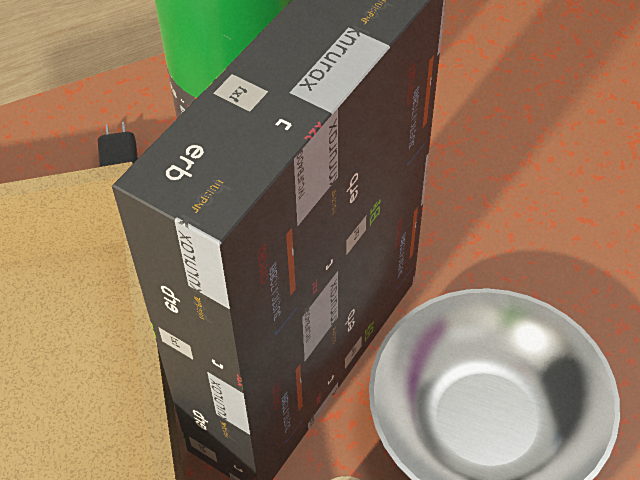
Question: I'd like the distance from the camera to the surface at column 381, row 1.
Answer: about 50.2 cm

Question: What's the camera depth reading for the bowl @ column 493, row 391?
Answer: about 68.1 cm

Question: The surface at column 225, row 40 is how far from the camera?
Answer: about 58.3 cm

